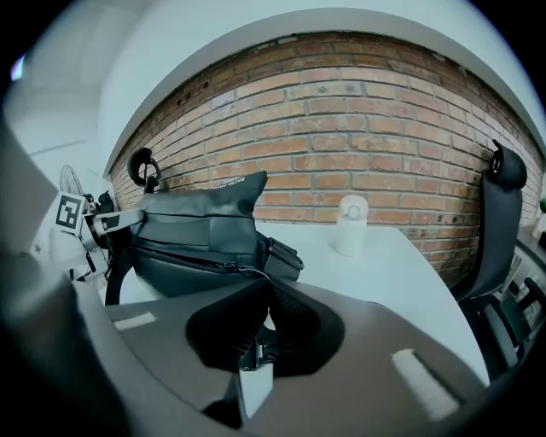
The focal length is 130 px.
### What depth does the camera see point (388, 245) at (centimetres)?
~28.0cm

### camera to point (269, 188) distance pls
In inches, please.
~17.9in

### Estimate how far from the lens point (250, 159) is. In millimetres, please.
~435mm

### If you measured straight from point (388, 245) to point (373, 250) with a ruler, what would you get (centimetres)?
~6.1cm

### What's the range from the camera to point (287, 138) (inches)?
~14.6in

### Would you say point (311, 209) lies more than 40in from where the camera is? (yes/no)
No

